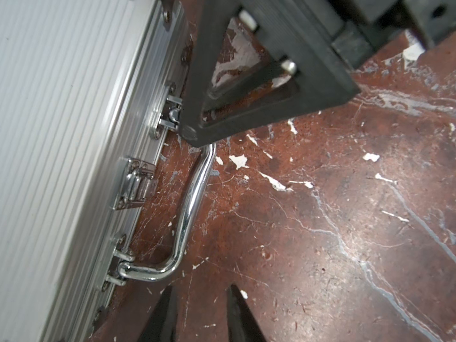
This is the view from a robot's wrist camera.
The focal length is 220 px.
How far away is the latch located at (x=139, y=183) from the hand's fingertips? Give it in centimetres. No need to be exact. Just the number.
7

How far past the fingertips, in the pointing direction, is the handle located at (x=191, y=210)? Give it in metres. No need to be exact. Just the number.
0.06

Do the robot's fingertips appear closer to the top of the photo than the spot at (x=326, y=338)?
yes

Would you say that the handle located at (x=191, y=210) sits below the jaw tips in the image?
no

